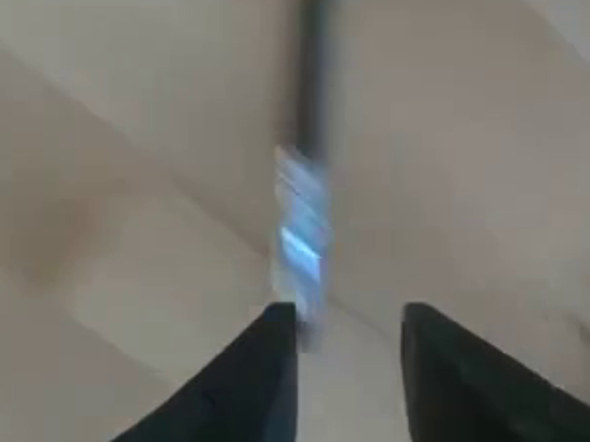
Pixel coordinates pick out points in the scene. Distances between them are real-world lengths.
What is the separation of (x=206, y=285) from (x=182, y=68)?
64mm

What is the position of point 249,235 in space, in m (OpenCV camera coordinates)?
(-0.014, 0.004, 0.194)

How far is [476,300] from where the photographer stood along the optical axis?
20.7 centimetres

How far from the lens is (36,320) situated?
7.51 inches

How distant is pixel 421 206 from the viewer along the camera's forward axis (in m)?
0.198

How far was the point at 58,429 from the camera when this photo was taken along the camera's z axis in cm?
19.8

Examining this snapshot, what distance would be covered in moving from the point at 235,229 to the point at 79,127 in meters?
0.053

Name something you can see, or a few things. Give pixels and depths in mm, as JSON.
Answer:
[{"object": "silver ferrule", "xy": [296, 245], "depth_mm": 195}]

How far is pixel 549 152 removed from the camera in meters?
0.200

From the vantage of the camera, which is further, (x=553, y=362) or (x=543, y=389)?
(x=553, y=362)

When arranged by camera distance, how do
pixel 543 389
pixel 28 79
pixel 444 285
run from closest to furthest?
pixel 543 389, pixel 28 79, pixel 444 285

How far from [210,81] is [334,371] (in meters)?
0.098

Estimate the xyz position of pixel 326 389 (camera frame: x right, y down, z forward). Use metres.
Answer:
(0.010, 0.054, 0.206)

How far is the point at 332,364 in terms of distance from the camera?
20.5cm

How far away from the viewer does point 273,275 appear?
0.646ft

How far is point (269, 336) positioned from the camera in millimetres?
90

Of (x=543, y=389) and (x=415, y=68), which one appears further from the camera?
(x=415, y=68)

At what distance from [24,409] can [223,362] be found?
5.59 inches
